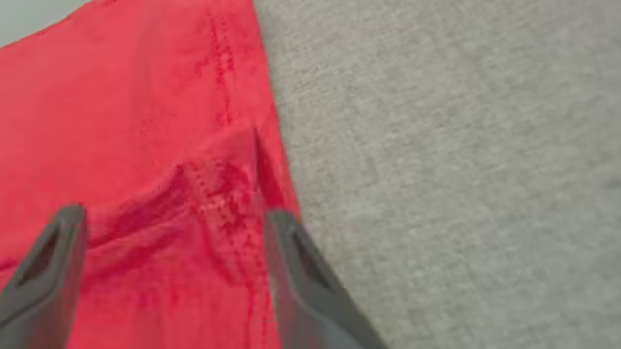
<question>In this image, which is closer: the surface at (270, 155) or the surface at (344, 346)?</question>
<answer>The surface at (344, 346)</answer>
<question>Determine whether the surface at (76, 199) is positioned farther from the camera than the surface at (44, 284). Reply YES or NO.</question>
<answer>YES</answer>
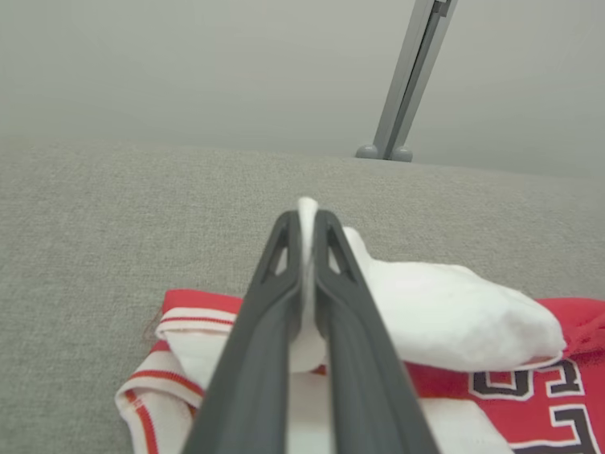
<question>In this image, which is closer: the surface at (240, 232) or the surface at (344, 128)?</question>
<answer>The surface at (240, 232)</answer>
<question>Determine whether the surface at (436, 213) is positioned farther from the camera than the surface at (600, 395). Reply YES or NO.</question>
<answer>YES</answer>
